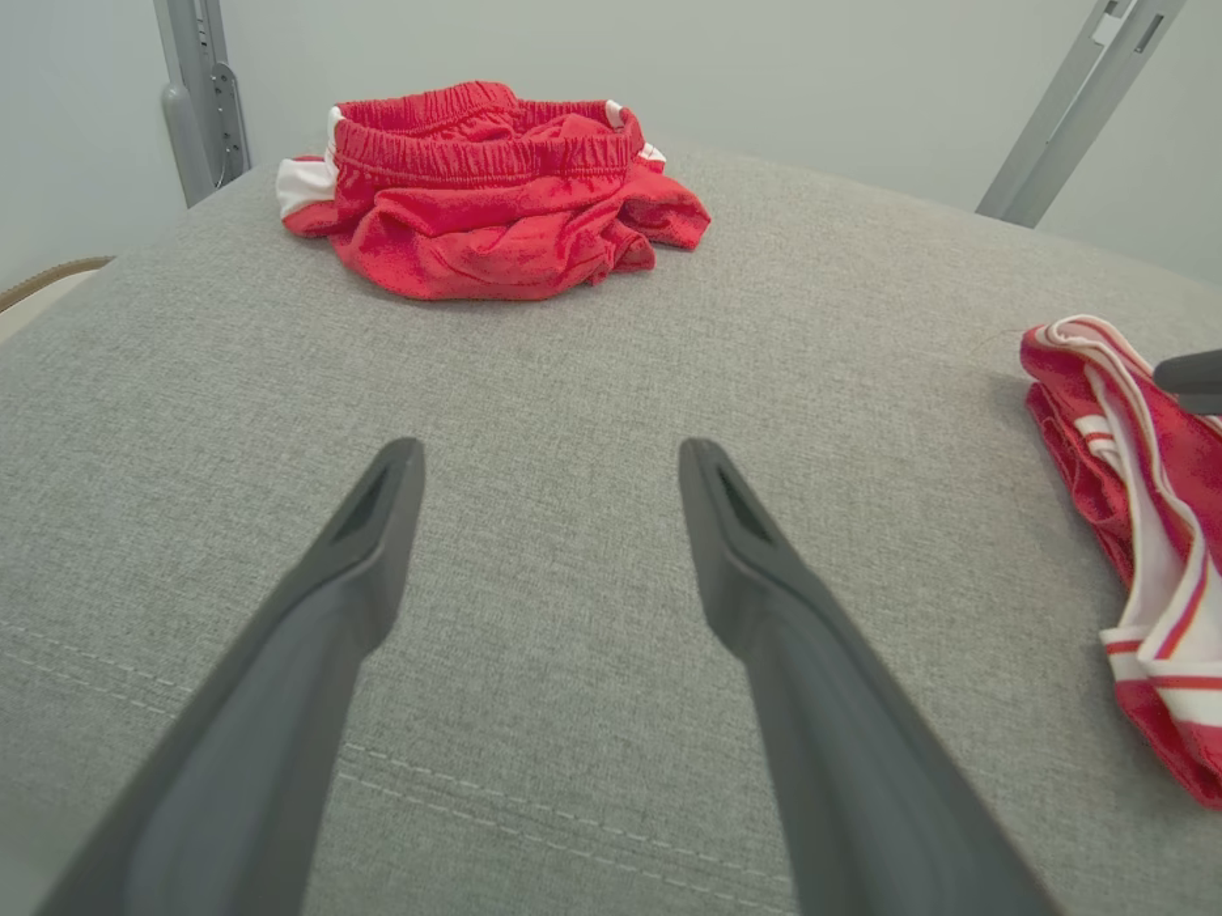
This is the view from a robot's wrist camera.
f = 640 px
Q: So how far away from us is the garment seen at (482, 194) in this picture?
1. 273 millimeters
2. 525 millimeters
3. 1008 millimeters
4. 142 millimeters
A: 1
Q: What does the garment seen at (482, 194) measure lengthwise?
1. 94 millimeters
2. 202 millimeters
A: 2
